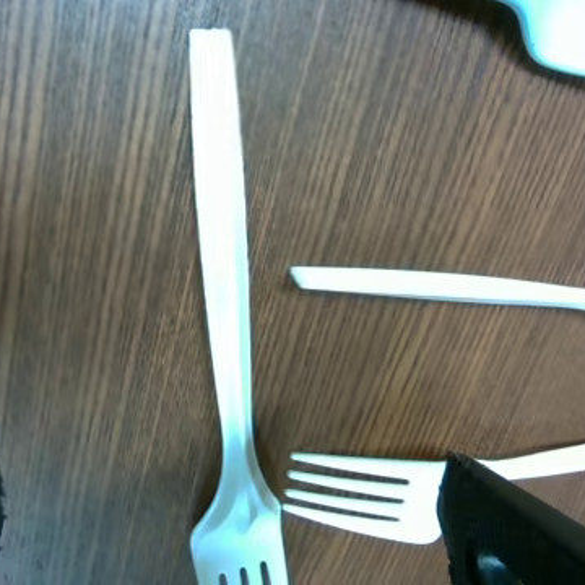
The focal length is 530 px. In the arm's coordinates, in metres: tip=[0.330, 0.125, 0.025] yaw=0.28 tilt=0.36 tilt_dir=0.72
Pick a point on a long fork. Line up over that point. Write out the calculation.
Long fork: pixel (226, 278)
Where the gripper would land: (166, 382)
Offset right in the picture: about 0.015 m
Offset up in the picture: about 0.026 m
Picture right, in the arm's axes = (cos(yaw), sin(yaw)) = (cos(0.28), sin(0.28)) = (0.961, 0.276)
Picture up, in the arm's axes = (-sin(yaw), cos(yaw)) = (-0.276, 0.961)
Move = offset right * picture right + offset up * picture up = 0.015 * (0.961, 0.276) + 0.026 * (-0.276, 0.961) = (0.007, 0.029) m
Goal = tip + move = (0.330, 0.125) + (0.007, 0.029) = (0.337, 0.154) m
Distance to move = sqrt(0.007^2 + 0.029^2) = 0.030 m
Lined up before moving (within 0.02 m)? 0.030 >= 0.02, so no
